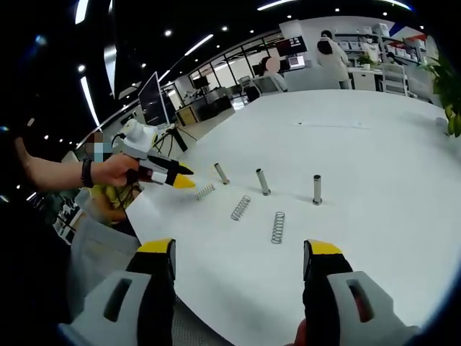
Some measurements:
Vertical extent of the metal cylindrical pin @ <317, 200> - 0.058m
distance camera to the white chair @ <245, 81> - 4.702m
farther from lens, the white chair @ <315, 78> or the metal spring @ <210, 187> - The white chair
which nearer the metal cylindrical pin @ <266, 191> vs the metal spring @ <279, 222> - The metal spring
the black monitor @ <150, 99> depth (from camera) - 0.541m
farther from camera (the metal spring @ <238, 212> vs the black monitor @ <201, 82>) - The black monitor
